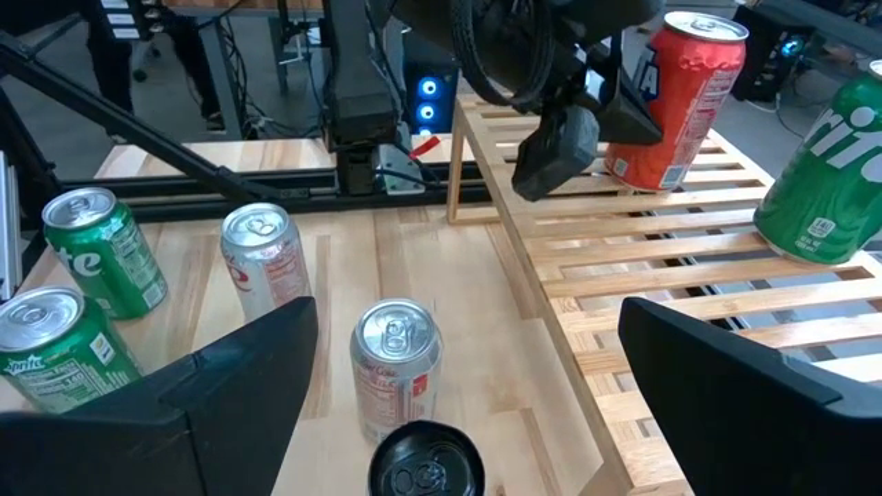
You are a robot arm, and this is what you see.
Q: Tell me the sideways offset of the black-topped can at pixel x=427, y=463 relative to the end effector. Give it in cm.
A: left 1.6
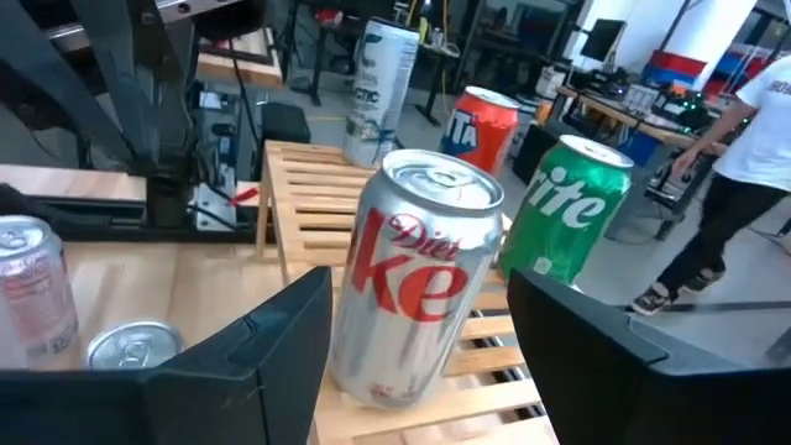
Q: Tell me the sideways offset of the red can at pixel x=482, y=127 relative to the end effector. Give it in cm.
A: right 6.9
